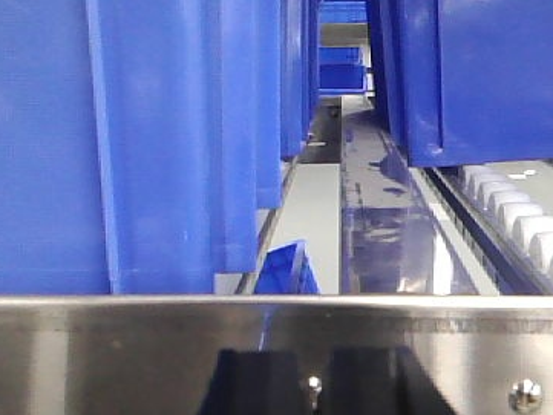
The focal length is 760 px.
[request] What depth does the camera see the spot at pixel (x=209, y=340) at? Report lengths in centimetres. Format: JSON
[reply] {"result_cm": 22.5}
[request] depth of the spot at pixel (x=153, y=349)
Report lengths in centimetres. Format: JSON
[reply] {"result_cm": 22.4}
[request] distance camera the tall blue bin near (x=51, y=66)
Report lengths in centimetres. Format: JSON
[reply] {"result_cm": 20.9}
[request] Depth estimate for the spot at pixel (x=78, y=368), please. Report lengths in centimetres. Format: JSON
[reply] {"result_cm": 22.4}
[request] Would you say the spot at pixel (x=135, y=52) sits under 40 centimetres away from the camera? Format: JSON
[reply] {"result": true}
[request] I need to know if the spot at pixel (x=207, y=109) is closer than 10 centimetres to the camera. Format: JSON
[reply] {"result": false}
